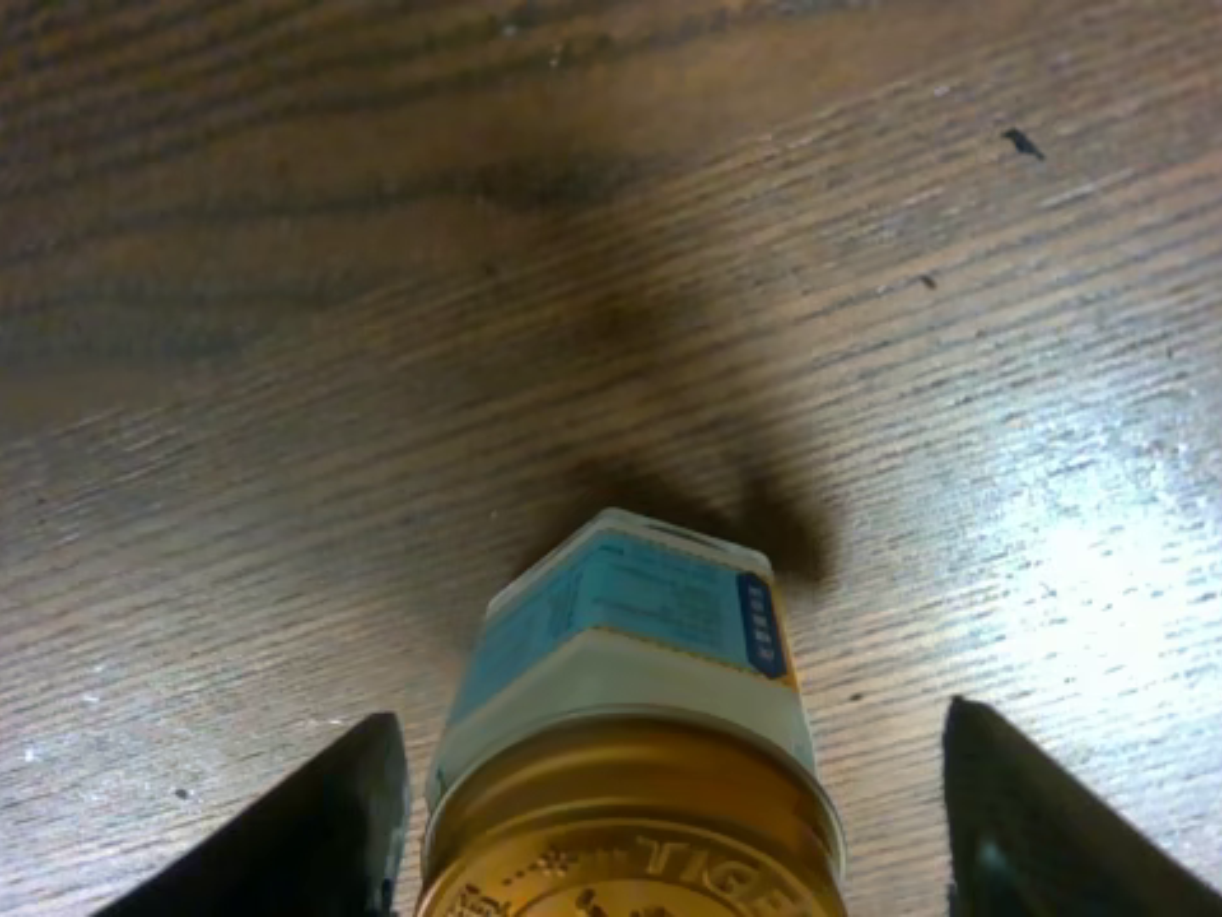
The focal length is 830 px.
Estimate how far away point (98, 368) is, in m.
0.11
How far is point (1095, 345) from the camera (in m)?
0.10
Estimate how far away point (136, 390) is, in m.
0.11
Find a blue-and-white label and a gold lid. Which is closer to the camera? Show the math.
Blue-and-white label: at (630, 587), depth ≈ 9.5 cm
Gold lid: at (635, 816), depth ≈ 7.0 cm
Comparison: 7.0 < 9.5
Answer: gold lid
